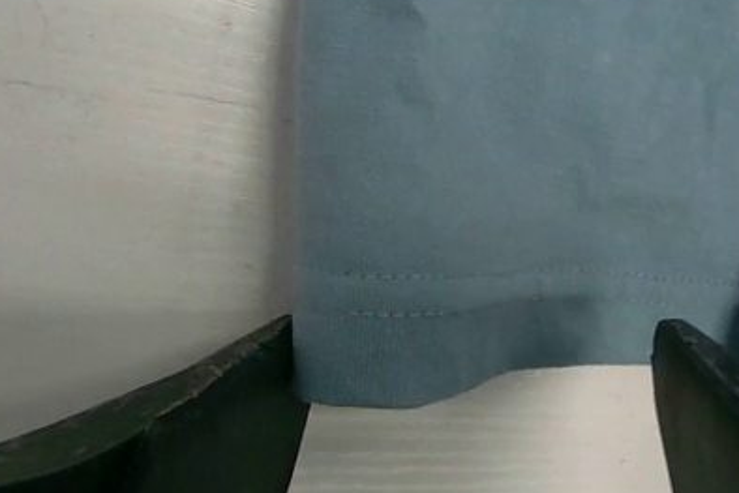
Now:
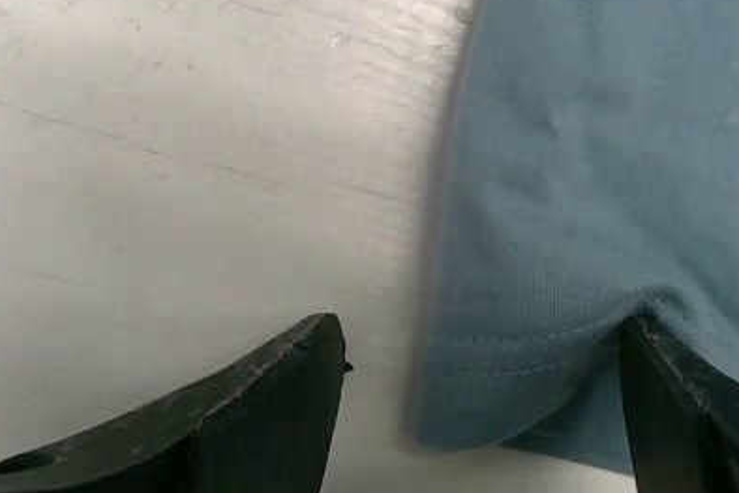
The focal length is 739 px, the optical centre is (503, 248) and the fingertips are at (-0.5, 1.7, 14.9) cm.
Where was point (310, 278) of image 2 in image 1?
[146, 201]
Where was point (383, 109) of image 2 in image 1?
[204, 1]
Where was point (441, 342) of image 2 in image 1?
[314, 274]
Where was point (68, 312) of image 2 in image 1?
out of view
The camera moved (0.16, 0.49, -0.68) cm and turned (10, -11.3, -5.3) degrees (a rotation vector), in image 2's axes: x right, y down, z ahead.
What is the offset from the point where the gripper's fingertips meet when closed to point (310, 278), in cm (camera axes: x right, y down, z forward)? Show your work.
Match in image 1: (146, 201)
Lens distortion: small
Without the rotation = (146, 201) rotated by (-10, 11.3, 5.3) degrees = (312, 305)
Disparity in y = 305 - 278 = 27 px
Pixels from centre = 305 - 248 = 57 px
Depth = (focal length × move down - pixels from centre × move ahead) / disparity = (739 × 0.49 - 57 × (-0.68)) / 27 = (362.11 - (-38.76)) / 27 = 400.87 / 27 = 14.8 cm
Right of the camera = (x - centre x) × depth / focal length = (310 - 503) × 14.8 / 739 = -3.9 cm
Down from the camera = (y - centre y) × depth / focal length = (278 - 248) × 14.8 / 739 = 0.6 cm
From the fingertips = (right, down, depth) - fingertips = (-3.9, 0.6, 14.8) - (-0.5, 1.7, 14.9) = (-3.4, -1.1, -0.1) cm
Between the fingers? maybe
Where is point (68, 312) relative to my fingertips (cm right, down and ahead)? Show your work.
Match in image 1: out of view, so can't triangulate
Depth ≈ 14.1 cm
Right of the camera = (x - centre x) × depth / focal length = (68 - 503) × 14.1 / 739 = -8.3 cm
Down from the camera = (y - centre y) × depth / focal length = (312 - 248) × 14.1 / 739 = 1.2 cm
From the fingertips = (right, down, depth) - fingertips = (-8.3, 1.2, 14.1) - (-0.5, 1.7, 14.9) = (-7.8, -0.5, -0.8) cm
Between the fingers? no
